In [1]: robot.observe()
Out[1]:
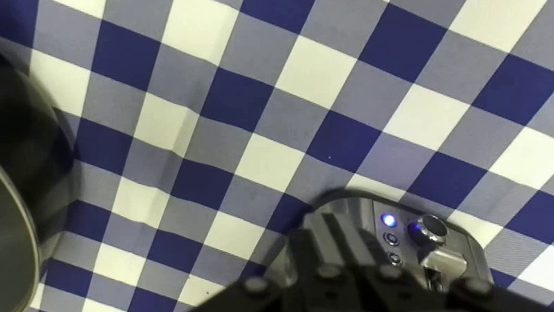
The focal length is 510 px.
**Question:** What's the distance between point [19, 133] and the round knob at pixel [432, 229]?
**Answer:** 30.2 cm.

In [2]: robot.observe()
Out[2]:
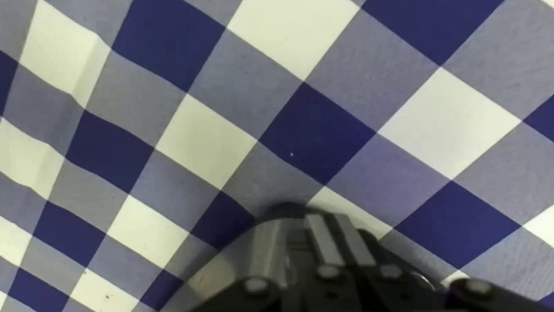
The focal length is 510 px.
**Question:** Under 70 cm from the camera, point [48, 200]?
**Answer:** Yes.

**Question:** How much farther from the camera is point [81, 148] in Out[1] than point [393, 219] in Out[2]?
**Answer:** 13.4 cm.

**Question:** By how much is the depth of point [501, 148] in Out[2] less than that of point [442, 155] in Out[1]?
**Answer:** 15.5 cm.

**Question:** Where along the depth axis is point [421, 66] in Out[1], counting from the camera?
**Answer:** 38.0 cm.

